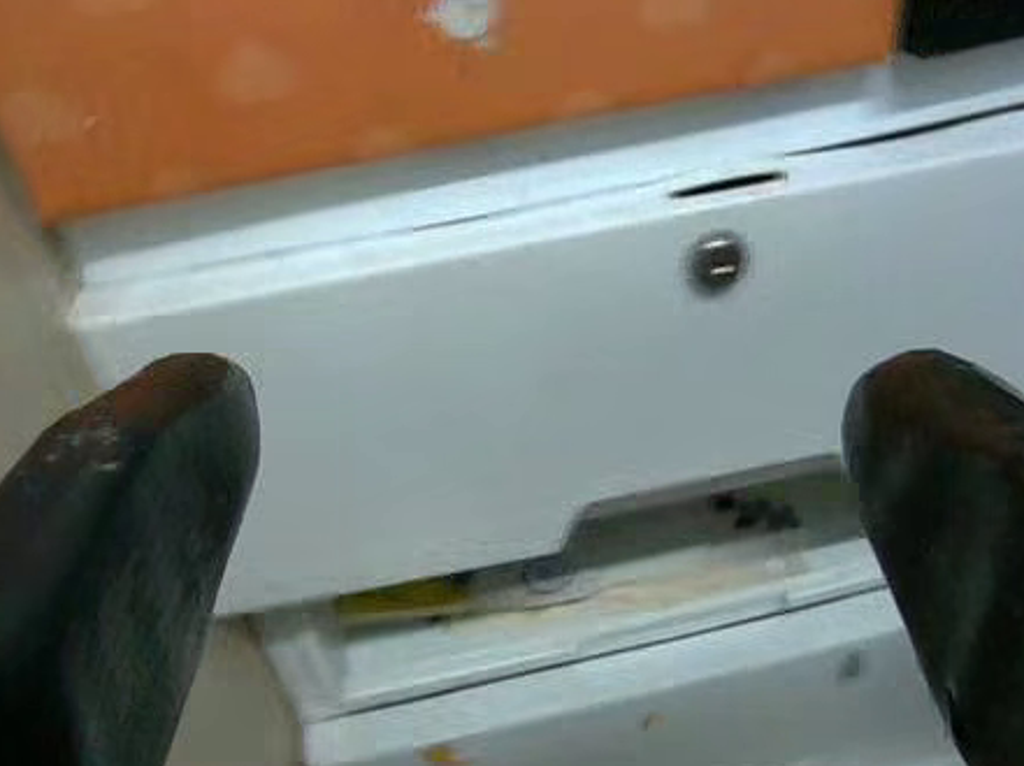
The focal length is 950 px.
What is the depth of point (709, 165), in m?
0.319
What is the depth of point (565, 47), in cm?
28.0
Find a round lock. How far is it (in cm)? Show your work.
Location: (716, 268)
Endpoints: (688, 263), (746, 263)
Span in the image = 746 − 688 = 58 px
True span ≈ 2.0 cm
Depth = focal length × true span ÷ span in the image = 950 × 2.0 ÷ 58 = 32.8 cm
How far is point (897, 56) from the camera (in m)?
0.308
